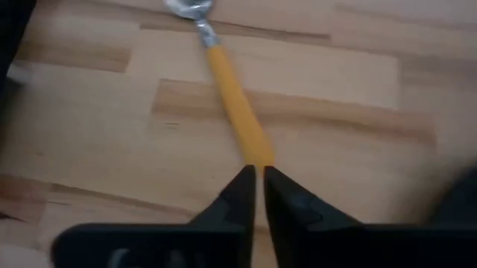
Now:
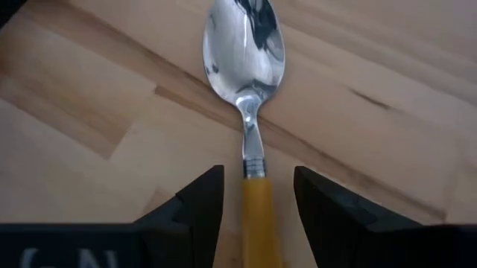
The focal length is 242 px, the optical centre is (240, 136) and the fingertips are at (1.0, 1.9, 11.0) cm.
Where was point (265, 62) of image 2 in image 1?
out of view
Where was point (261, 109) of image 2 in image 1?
[209, 15]
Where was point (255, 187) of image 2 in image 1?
[216, 51]
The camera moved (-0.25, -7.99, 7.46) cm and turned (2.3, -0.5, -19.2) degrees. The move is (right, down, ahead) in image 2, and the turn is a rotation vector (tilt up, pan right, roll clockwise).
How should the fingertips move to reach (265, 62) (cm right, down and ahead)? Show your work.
Match in image 1: out of view, so can't triangulate
Depth by eye ≈ 12.4 cm
Right of the camera = (x − centre x) × depth / focal length = (265 − 240) × 12.4 / 242 = 1.3 cm
Down from the camera = (y − centre y) × depth / focal length = (62 − 136) × 12.4 / 242 = -3.8 cm
Offset = (right, down, depth) − fingertips = (1.3, -3.8, 12.4) − (1.0, 1.9, 11.0) = (0.3, -5.7, 1.4) cm
Between the fingers? no
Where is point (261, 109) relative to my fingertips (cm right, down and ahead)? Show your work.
Match in image 1: (209, 15)
Lens distortion: small
Without the rotation = (209, 15) rotated by (-2.3, 0.5, 19.2) degrees = (251, 24)
Parallax in y = 24 − 109 = -85 px
Pixels from centre = 24 − 136 = -112 px
Depth = (focal length × move down − pixels from centre × move ahead) / parallax = (242 × (-7.99) − (-112) × 7.46) / (-85) = (-1933.58 − (-835.52)) / (-85) = -1098.06 / (-85) = 12.9 cm
Right of the camera = (x − centre x) × depth / focal length = (261 − 240) × 12.9 / 242 = 1.1 cm
Down from the camera = (y − centre y) × depth / focal length = (109 − 136) × 12.9 / 242 = -1.4 cm
Offset = (right, down, depth) − fingertips = (1.1, -1.4, 12.9) − (1.0, 1.9, 11.0) = (0.1, -3.3, 1.9) cm
Between the fingers? no
